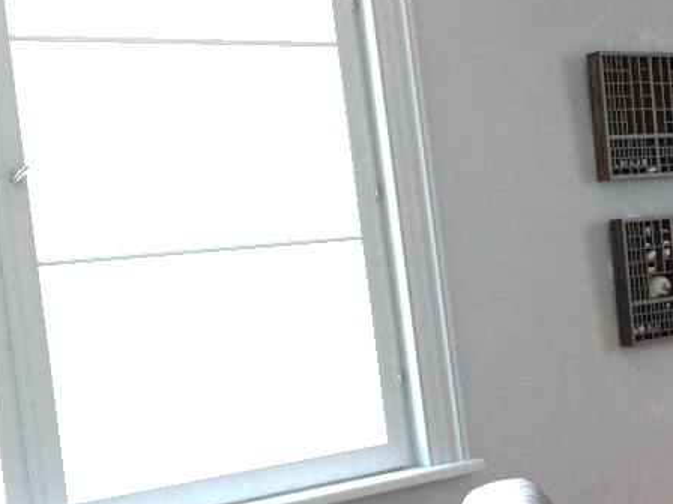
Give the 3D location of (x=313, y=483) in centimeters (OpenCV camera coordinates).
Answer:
(-6, 64, 364)

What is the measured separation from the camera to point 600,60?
4.28m

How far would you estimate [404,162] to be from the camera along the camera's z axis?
3.87m

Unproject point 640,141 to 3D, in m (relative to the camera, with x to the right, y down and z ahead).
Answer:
(1.00, -0.36, 4.36)

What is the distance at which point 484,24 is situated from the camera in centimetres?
413

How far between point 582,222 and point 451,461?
939 mm

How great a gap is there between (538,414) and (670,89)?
1.22 meters

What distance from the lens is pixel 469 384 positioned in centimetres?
394

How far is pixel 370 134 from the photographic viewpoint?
3912 millimetres

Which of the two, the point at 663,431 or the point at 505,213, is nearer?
the point at 505,213

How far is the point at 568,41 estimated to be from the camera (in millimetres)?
4321

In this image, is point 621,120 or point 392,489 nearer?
point 392,489

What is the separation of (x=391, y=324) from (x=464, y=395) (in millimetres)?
316

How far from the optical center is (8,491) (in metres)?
3.18

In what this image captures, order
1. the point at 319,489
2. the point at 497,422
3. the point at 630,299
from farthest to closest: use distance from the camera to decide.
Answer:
the point at 630,299
the point at 497,422
the point at 319,489

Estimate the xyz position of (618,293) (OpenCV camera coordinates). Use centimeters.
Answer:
(91, 13, 429)

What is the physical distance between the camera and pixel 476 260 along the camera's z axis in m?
4.00

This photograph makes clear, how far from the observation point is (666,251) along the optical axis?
437 cm

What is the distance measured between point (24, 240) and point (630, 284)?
77.6 inches

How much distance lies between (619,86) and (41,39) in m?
1.92

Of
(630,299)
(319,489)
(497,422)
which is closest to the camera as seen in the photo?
(319,489)

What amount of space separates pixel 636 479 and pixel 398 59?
157 cm

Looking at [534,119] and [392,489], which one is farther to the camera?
[534,119]
